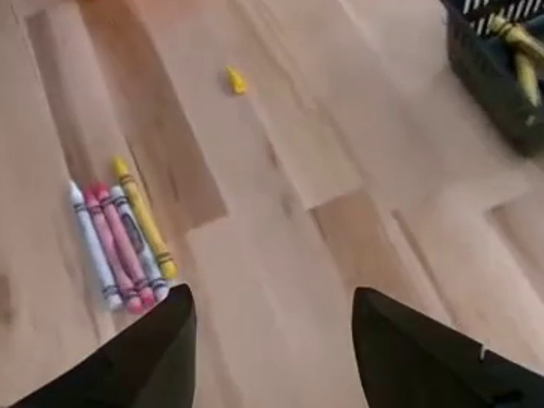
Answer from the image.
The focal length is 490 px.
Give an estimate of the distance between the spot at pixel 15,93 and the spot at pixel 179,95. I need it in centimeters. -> About 12.6 centimeters
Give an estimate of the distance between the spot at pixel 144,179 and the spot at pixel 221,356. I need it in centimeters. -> About 12.4 centimeters
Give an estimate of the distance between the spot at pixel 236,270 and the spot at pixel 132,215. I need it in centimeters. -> About 7.5 centimeters
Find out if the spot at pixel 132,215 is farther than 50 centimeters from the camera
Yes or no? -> No
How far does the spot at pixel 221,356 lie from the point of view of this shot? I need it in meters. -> About 0.265 meters
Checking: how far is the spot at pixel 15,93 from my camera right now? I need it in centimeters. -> About 34.9 centimeters
